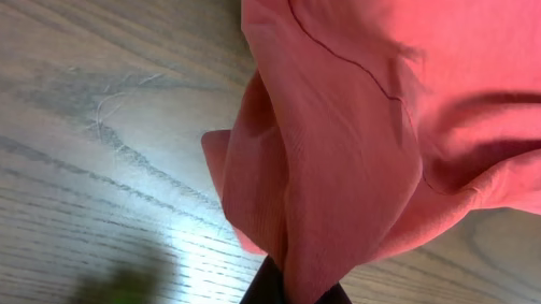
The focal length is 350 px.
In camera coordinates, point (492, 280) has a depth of 28.9 centimeters.
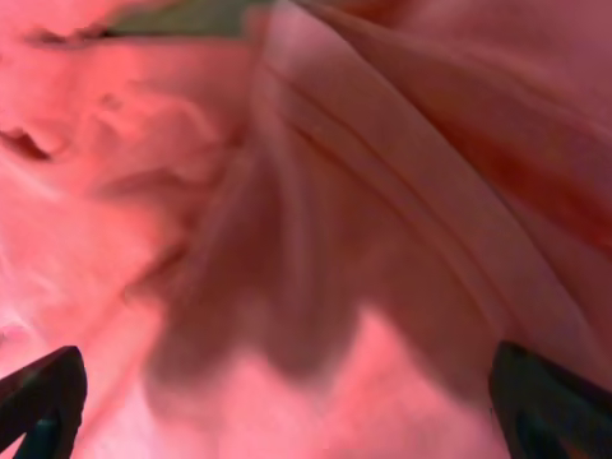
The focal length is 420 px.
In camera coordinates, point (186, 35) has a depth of 12.9 centimeters.
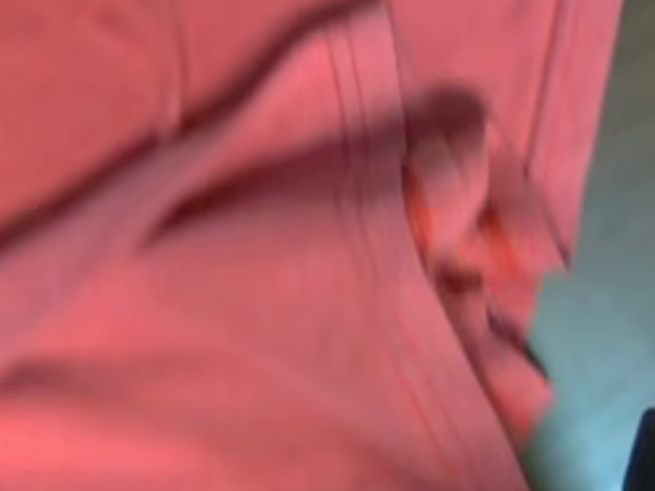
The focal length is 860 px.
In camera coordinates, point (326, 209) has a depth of 27.5 centimeters.
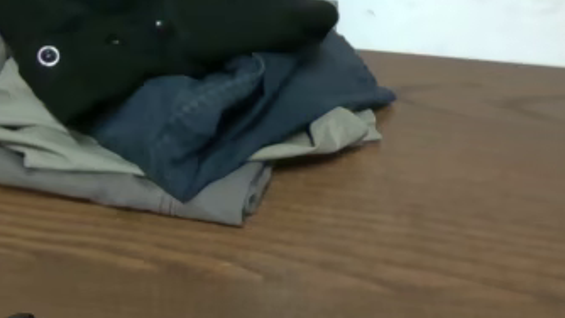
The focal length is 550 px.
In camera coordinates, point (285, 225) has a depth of 36.3 centimeters.
